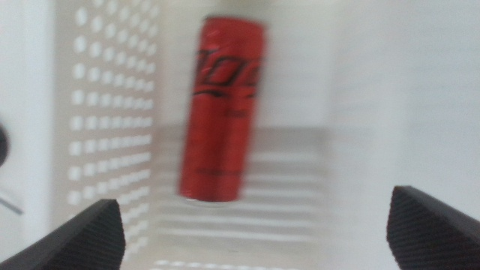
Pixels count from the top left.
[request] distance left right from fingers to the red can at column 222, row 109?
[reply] 1.7cm left
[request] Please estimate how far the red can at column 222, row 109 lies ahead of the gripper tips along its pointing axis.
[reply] About 14.2cm
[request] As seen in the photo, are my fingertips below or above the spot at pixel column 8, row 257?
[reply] Above
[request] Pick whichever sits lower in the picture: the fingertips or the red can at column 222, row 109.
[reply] The fingertips
